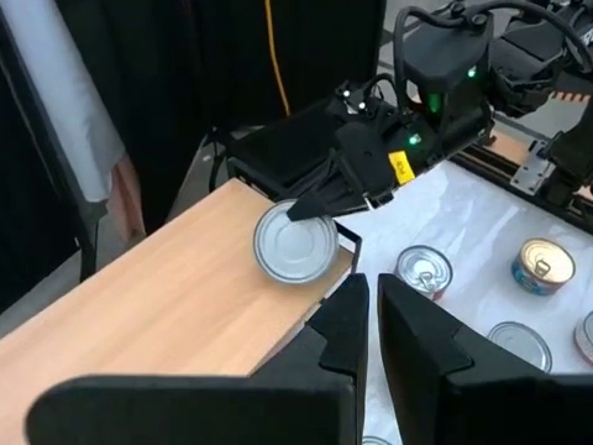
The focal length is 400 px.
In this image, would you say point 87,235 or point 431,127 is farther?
point 87,235

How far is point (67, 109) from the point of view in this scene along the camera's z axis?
1118 millimetres

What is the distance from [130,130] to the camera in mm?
1375

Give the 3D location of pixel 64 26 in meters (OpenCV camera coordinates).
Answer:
(-0.547, -0.465, 0.996)

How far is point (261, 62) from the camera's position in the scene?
1.607 metres

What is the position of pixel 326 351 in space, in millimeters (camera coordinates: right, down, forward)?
(5, 21, 64)

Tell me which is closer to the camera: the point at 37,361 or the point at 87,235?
the point at 37,361

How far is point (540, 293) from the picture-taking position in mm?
596

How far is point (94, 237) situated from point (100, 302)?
141.9 centimetres

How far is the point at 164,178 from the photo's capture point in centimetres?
171.7

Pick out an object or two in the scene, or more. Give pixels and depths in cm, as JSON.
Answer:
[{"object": "silver-lidded can", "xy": [294, 242], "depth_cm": 40.9}]

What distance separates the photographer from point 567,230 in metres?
0.697

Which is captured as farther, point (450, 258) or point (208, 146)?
point (208, 146)

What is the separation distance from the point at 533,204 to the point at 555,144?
13.3 centimetres

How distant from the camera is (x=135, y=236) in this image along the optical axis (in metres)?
1.684

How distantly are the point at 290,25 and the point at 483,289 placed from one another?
1179 mm

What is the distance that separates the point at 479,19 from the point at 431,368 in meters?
0.325

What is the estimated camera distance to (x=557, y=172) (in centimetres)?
68.4
